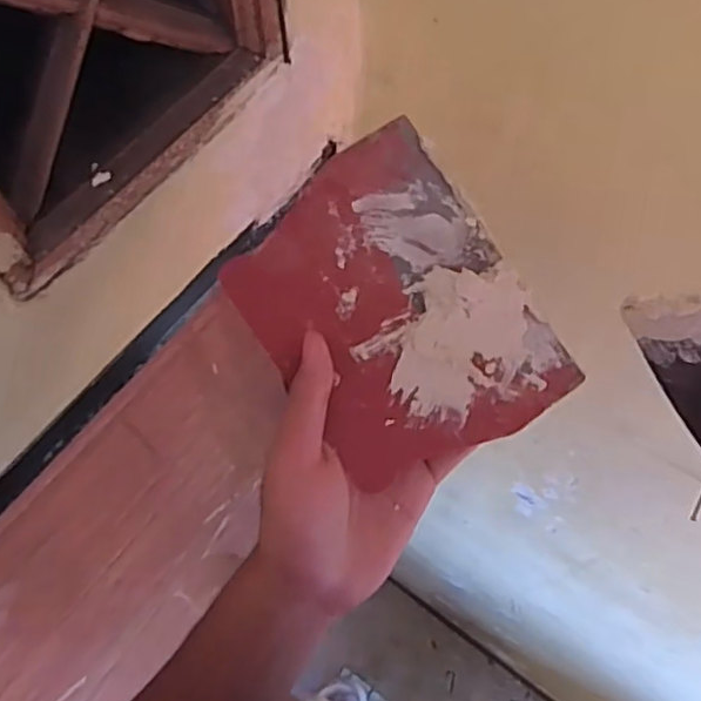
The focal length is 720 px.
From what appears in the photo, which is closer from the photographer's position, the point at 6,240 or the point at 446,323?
the point at 6,240

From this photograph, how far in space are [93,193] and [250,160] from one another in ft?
0.41

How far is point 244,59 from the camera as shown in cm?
39.7

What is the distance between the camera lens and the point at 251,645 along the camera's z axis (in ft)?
1.28

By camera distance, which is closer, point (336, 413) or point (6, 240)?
point (6, 240)

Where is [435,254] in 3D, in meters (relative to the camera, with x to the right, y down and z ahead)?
(0.045, -0.051, 0.379)

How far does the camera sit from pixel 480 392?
1.228 ft

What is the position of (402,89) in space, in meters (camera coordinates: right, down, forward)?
(0.034, -0.170, 0.462)

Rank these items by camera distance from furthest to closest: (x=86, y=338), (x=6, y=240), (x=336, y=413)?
(x=86, y=338) → (x=336, y=413) → (x=6, y=240)

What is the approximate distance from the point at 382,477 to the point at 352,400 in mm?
42

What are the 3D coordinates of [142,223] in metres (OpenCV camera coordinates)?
(-0.113, -0.070, 0.397)

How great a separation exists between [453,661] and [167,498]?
145.2 centimetres

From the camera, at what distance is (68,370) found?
0.42 m

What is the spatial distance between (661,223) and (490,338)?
21.2 centimetres

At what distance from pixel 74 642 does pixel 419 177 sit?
76.5 cm

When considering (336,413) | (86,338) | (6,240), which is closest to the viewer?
(6,240)

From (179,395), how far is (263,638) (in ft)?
1.30

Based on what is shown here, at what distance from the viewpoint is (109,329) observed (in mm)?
431

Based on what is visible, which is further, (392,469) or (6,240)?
(392,469)

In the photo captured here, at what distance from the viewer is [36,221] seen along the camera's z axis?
13.75 inches

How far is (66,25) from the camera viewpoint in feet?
0.99

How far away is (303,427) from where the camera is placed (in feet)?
1.14

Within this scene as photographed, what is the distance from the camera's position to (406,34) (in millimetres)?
428
